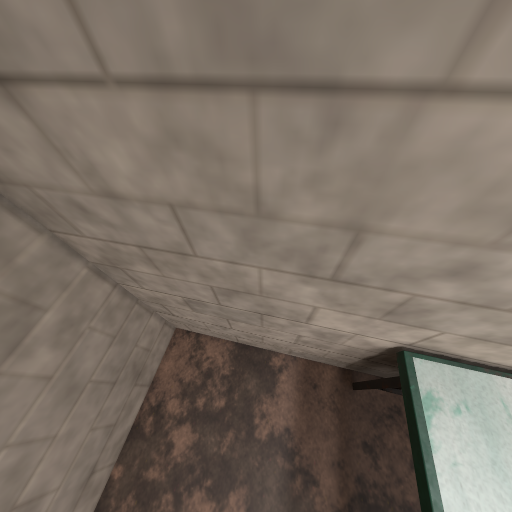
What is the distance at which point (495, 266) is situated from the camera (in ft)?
1.21

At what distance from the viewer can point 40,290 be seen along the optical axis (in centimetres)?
68.5

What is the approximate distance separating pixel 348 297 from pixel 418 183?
38.5 centimetres

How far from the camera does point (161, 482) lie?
1146 mm

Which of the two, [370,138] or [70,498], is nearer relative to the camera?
[370,138]

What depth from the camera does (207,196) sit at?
0.39m

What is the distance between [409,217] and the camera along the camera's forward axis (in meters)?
0.33

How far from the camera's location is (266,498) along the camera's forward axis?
3.599ft

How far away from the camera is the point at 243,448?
1217 mm

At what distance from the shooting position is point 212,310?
3.325 feet

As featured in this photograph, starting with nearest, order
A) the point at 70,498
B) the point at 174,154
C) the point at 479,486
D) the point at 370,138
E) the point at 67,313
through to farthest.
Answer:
the point at 370,138
the point at 174,154
the point at 479,486
the point at 67,313
the point at 70,498

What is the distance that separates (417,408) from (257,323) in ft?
2.20

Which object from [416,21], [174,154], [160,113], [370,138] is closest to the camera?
[416,21]

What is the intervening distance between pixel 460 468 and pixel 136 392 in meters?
1.58

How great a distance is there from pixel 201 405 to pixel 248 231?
1.45m

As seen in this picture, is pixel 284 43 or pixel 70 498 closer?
pixel 284 43

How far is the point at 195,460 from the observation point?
47.01 inches

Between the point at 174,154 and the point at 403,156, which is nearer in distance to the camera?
the point at 403,156

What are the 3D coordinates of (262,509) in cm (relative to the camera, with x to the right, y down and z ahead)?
(3.6, 138.6, 107.5)

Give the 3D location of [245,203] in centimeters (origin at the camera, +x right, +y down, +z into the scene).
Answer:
(-2.0, -10.2, 38.1)

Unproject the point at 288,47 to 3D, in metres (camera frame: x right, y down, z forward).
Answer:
(0.033, -0.213, 0.201)

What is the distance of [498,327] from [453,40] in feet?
2.35

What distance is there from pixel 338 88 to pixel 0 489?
143.8 centimetres
